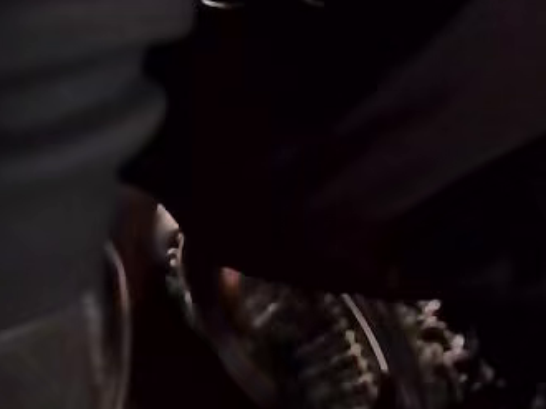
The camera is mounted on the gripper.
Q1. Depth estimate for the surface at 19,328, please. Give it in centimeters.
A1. ~7.2 centimeters

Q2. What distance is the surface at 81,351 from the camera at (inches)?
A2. ~3.2 inches

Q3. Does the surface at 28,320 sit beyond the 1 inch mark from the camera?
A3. yes

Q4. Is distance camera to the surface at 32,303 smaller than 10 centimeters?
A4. yes

